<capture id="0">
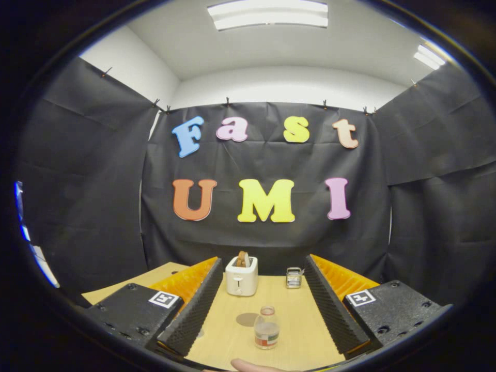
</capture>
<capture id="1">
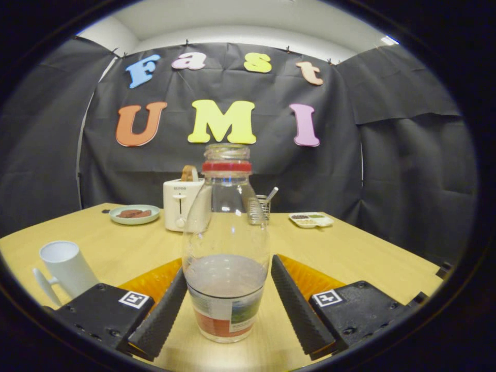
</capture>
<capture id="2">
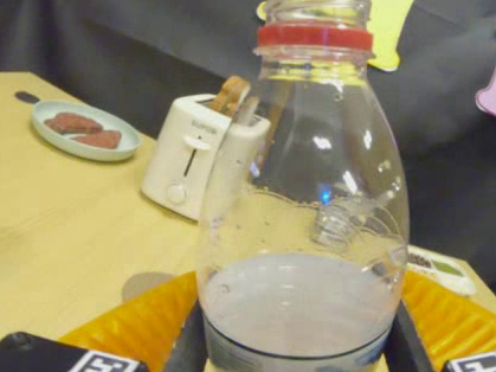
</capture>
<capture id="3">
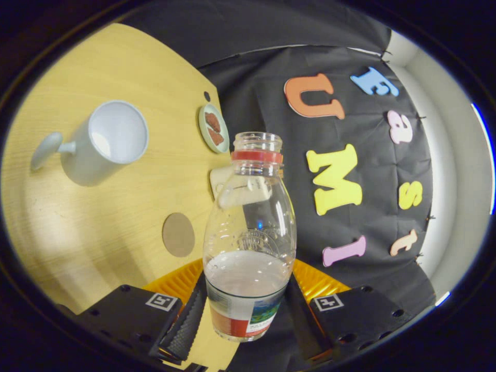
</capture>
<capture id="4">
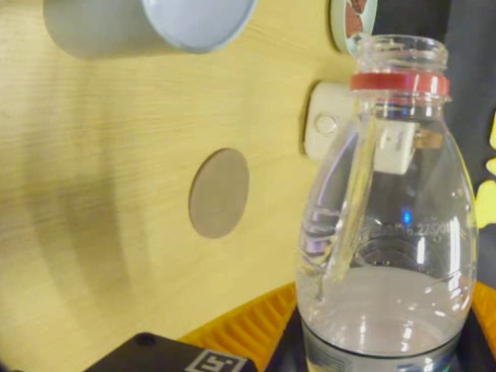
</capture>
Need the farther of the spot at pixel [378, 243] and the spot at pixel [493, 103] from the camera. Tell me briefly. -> The spot at pixel [493, 103] is further.
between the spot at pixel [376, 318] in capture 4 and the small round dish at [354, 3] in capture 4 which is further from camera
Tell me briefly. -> The small round dish at [354, 3] in capture 4 is further away.
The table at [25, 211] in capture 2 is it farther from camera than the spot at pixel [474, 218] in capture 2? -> nope
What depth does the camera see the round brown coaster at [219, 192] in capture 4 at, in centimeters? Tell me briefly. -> Around 35.1 cm.
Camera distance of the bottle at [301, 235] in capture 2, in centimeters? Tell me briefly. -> Its depth is about 9.1 cm.
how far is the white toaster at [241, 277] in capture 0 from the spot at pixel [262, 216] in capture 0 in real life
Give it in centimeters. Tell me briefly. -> Just about 46.8 cm.
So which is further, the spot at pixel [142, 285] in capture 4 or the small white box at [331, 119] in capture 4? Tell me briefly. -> Probably the small white box at [331, 119] in capture 4.
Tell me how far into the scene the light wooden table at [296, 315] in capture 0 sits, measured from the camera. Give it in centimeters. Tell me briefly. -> That's 40.8 cm.
